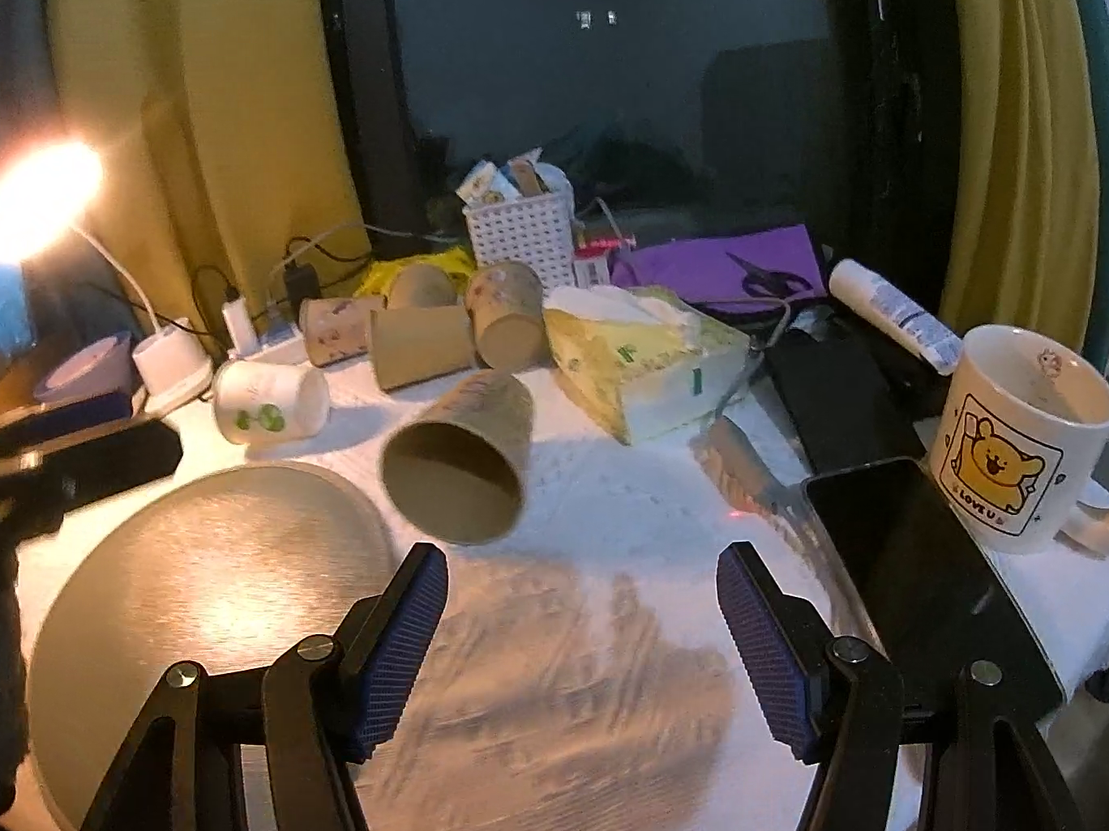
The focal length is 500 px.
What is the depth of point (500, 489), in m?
0.27
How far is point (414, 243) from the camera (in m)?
0.57
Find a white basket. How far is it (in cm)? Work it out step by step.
Position in the image: (531, 232)
Edge pixels: (475, 254), (572, 236)
Apparent size = sqrt((572 - 475)^2 + (254 - 236)^2) = 99 px
Real size ≈ 9.8 cm
Depth = focal length * real size / apparent size = 500 * 9.8 / 99 = 49.5 cm
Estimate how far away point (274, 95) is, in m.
0.37
